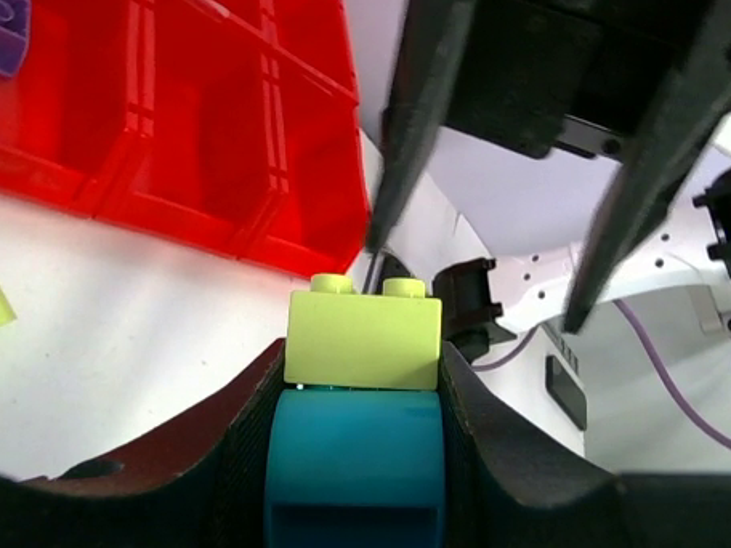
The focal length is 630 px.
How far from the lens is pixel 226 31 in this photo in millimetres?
498

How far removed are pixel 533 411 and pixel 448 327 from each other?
0.424 meters

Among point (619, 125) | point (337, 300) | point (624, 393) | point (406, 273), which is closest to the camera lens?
point (337, 300)

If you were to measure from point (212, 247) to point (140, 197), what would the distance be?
7.9cm

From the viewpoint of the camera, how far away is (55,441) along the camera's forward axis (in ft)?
1.227

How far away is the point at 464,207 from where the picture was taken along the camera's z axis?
0.889 meters

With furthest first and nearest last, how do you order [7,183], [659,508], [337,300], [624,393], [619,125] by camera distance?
[624,393], [7,183], [619,125], [337,300], [659,508]

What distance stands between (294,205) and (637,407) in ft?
3.338

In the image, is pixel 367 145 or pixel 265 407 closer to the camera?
pixel 265 407

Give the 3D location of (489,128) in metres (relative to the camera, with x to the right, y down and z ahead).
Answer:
(0.041, -0.048, 0.207)

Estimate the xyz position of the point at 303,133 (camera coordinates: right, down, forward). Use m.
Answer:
(-0.060, -0.137, 0.618)

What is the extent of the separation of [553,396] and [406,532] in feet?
3.174

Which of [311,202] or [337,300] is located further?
[311,202]

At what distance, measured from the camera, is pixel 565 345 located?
115.6 cm

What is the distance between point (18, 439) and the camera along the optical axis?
358mm

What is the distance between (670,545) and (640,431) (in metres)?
1.517

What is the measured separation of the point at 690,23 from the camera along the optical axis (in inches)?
6.34

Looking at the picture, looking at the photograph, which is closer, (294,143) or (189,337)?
(189,337)

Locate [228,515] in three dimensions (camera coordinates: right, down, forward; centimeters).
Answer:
(-1.8, 3.1, 8.1)

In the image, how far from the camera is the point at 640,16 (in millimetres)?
169

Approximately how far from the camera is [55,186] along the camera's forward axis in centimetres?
38.6

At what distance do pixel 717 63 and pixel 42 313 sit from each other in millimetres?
381

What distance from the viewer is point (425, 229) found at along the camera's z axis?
807mm
